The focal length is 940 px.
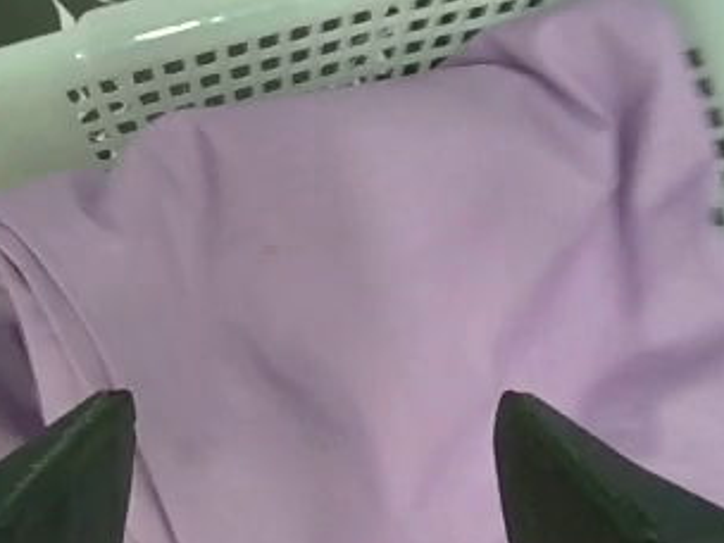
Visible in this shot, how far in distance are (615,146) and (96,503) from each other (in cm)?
23.8

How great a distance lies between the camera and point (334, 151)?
28.9cm

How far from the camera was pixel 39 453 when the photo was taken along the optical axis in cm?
11.2

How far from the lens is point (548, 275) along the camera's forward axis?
332 mm

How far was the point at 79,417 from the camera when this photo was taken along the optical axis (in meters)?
0.13

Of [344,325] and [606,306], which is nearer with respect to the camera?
[344,325]

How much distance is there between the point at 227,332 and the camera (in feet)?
0.89

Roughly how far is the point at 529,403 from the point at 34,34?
0.31 m

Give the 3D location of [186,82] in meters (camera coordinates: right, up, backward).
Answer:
(-0.057, 0.062, -0.303)

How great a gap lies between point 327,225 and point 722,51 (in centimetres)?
13.8

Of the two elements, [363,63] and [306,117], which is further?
[363,63]

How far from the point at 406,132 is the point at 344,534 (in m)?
0.14

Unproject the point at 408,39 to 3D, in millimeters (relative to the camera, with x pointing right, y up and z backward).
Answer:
(16, 79, -322)

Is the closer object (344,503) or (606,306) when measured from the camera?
(344,503)

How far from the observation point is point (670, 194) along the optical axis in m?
0.32

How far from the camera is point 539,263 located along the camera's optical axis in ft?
1.08

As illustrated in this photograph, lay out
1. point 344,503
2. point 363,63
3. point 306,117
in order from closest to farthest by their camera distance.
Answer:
1. point 306,117
2. point 344,503
3. point 363,63

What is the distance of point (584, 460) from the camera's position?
0.361 ft

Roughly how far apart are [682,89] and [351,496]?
17.3 centimetres

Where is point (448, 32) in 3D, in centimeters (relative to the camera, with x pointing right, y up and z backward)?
(3.0, 8.3, -32.7)

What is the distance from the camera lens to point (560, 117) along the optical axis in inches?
12.46

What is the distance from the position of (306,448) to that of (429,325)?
5.8 centimetres

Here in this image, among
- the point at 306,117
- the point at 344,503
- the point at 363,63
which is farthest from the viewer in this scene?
the point at 363,63
